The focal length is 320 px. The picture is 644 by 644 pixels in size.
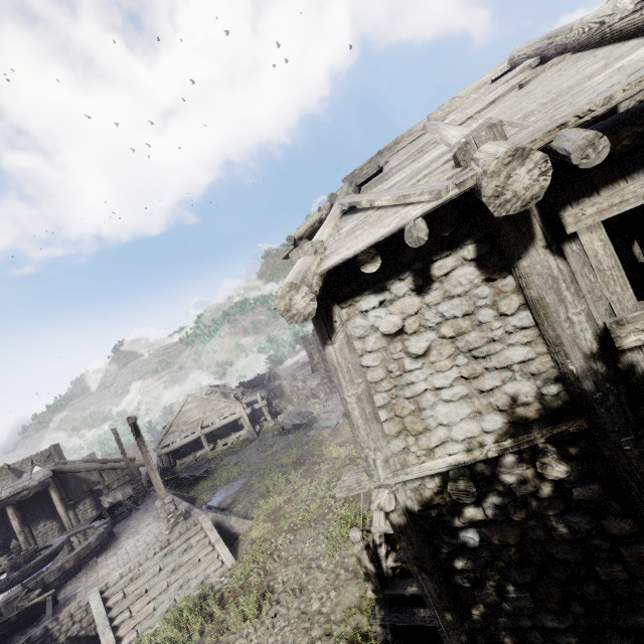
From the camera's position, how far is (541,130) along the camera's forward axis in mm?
3027

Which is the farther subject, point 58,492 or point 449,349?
point 58,492

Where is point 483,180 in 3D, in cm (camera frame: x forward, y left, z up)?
(294, -147, 129)

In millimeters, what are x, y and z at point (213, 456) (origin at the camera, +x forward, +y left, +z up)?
(30312, 10183, -12646)

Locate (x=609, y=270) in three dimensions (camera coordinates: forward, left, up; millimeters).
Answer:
(3346, -2985, 538)

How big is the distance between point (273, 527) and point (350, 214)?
12.2 metres

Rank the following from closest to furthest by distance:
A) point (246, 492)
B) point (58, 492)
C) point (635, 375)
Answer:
point (635, 375) → point (246, 492) → point (58, 492)

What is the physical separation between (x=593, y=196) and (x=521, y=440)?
2733 mm

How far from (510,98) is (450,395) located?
15.8 feet

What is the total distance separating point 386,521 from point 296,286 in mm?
6966

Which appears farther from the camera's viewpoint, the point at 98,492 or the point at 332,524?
the point at 98,492

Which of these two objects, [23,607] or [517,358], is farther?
[23,607]

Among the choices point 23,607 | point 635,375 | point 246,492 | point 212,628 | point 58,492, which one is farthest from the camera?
point 58,492

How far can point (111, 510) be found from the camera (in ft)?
59.2

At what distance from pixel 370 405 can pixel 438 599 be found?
258 centimetres

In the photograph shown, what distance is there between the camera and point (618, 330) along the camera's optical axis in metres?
3.31

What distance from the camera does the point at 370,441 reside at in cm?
436

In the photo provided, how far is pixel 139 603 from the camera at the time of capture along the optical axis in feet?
33.7

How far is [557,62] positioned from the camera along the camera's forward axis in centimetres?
492

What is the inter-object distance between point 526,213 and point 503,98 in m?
3.69

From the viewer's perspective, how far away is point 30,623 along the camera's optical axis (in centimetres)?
1039

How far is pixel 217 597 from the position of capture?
9.83 meters

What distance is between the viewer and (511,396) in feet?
12.2
